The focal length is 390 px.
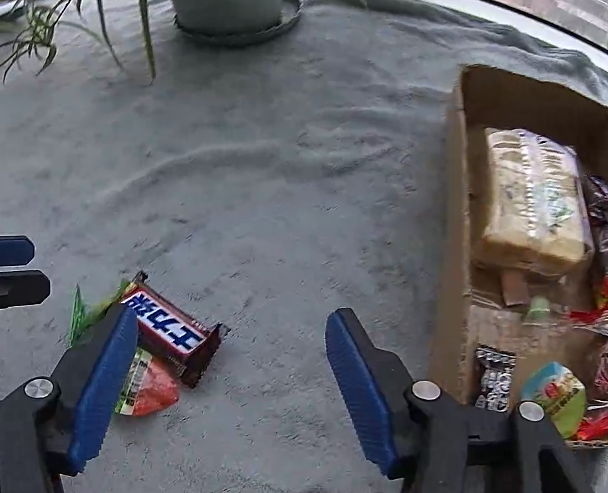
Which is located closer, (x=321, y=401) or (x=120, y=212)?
(x=321, y=401)

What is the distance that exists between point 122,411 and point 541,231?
0.268 meters

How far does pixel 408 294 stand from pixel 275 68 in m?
0.249

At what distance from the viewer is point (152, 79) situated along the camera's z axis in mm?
346

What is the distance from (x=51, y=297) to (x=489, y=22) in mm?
555

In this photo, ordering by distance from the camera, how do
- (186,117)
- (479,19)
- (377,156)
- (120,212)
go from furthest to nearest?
1. (479,19)
2. (186,117)
3. (377,156)
4. (120,212)

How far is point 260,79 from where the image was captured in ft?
1.115

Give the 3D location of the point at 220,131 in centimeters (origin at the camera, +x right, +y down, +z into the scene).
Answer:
(-6.8, -9.6, 30.8)

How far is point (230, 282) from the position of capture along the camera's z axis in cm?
24.4

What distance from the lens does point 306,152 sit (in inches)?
11.62

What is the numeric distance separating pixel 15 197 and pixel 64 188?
56mm

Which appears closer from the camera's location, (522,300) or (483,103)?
(522,300)

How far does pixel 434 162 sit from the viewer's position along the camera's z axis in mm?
292

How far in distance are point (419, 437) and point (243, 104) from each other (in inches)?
12.25

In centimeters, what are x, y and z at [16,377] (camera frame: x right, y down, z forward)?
(-19.2, 9.7, 20.2)

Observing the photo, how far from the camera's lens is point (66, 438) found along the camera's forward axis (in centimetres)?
5.9

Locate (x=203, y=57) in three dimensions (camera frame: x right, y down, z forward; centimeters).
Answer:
(-10.0, -19.9, 36.2)

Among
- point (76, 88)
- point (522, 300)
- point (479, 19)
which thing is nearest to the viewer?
point (522, 300)

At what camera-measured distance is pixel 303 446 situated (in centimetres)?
19.6

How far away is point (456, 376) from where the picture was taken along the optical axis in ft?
0.517

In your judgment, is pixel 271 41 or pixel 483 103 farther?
pixel 271 41

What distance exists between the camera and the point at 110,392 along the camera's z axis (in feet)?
0.264

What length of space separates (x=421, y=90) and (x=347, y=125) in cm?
9.1
